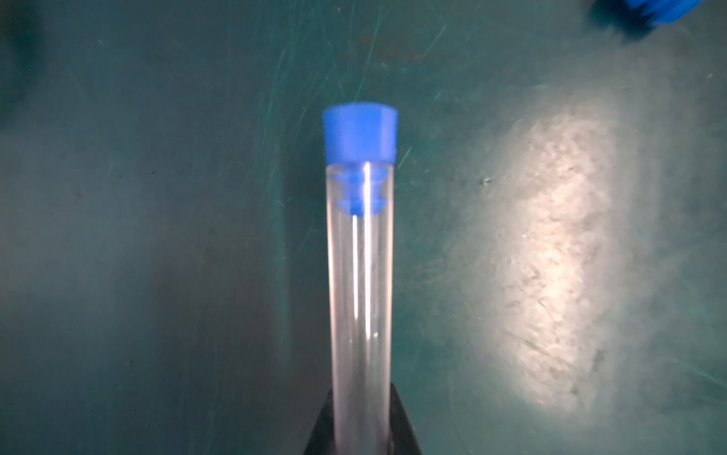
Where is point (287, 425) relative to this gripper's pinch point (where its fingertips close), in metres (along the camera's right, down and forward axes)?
(-0.033, 0.026, 0.023)

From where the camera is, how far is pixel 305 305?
0.362ft

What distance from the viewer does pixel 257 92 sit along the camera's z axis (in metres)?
0.102

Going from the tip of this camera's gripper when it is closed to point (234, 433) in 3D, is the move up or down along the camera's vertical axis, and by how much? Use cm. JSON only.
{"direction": "down", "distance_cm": 3.4}

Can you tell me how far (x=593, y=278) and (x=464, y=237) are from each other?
4.7cm

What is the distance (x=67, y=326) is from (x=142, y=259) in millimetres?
59

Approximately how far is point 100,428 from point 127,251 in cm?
9.5

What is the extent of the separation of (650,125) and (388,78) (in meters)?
0.089

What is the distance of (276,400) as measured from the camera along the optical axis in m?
0.118

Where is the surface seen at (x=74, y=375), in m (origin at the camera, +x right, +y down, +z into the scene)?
(-0.151, 0.063, 0.134)

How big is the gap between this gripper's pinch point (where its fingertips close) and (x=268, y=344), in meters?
0.046

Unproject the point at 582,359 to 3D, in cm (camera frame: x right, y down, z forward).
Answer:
(8.5, 3.9, 9.6)

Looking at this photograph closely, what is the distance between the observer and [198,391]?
0.124m

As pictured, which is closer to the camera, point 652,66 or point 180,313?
point 652,66

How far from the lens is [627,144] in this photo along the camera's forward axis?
0.086 meters

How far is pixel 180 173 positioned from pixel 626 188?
0.172m

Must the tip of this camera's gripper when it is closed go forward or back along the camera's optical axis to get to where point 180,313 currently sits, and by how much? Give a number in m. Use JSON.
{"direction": "forward", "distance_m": 0.025}

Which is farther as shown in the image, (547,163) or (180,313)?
(180,313)

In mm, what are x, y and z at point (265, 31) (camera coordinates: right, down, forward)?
(-36, -79, 99)

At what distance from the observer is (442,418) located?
0.352ft

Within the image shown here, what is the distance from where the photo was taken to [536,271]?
3.75 inches

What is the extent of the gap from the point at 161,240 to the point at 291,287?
0.065 metres

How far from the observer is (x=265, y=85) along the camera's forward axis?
102 mm

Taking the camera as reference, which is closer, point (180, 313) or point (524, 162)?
point (524, 162)

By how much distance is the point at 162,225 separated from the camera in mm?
116
